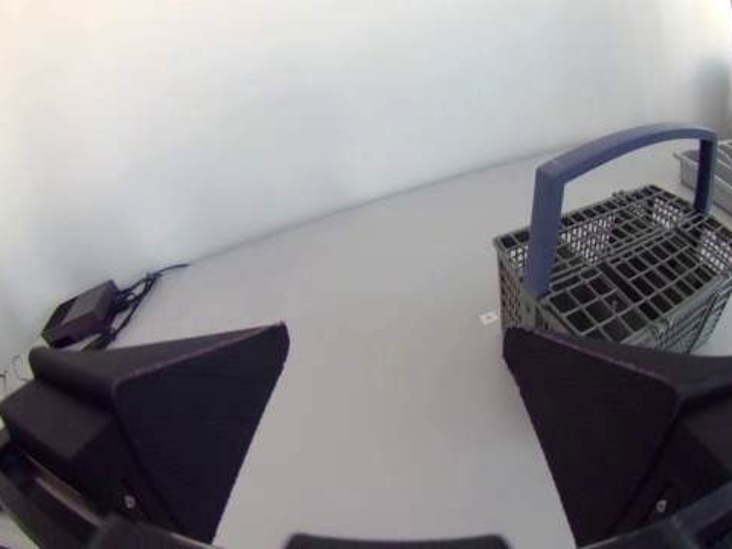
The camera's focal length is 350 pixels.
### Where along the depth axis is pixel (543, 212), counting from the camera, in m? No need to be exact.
0.17 metres

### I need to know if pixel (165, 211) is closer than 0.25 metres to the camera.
Nope

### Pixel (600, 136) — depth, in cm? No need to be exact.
67 centimetres

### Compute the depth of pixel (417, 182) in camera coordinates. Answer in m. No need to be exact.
0.68 metres

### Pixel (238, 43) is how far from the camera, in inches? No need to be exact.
19 inches

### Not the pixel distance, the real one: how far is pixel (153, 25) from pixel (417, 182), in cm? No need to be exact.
63 centimetres

